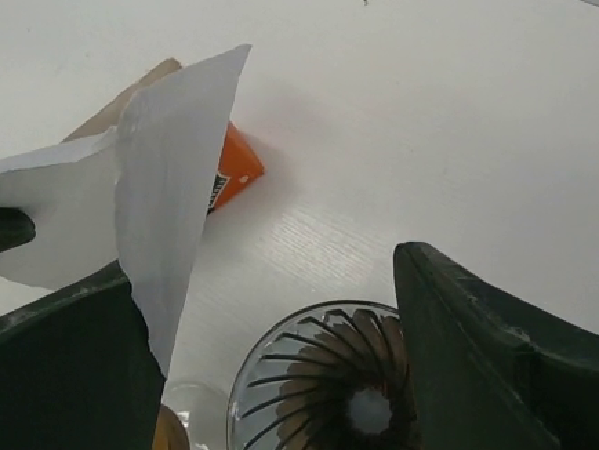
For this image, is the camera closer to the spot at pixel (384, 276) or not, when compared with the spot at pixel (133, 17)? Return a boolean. True
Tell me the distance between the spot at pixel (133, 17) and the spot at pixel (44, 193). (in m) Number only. 0.491
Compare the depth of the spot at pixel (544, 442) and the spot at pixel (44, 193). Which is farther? spot at pixel (44, 193)
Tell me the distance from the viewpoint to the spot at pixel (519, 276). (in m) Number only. 0.418
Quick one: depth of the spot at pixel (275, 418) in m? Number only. 0.264
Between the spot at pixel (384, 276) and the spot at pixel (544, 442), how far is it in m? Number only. 0.379
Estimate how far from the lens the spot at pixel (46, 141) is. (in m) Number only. 0.546
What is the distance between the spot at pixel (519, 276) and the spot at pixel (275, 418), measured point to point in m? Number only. 0.242
